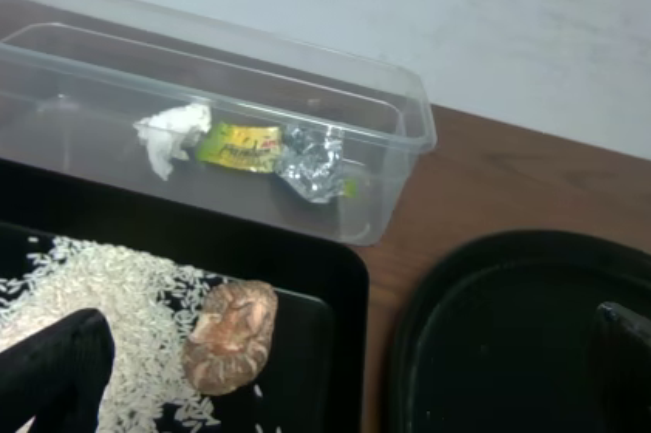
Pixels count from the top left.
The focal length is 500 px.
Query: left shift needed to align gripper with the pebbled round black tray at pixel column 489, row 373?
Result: nope
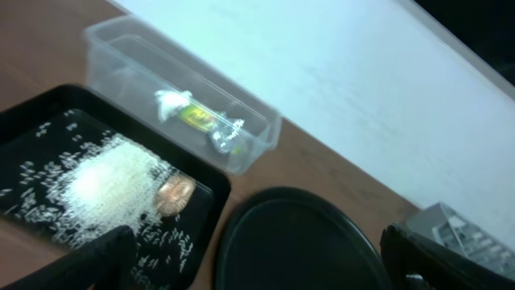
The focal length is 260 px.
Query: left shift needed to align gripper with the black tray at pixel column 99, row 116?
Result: yep
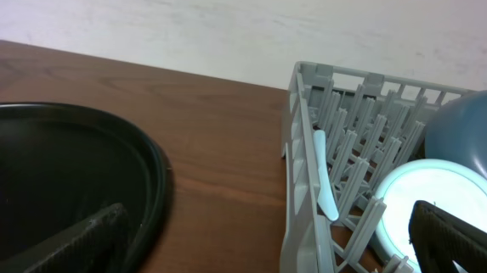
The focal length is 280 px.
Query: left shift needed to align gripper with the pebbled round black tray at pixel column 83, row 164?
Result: yep
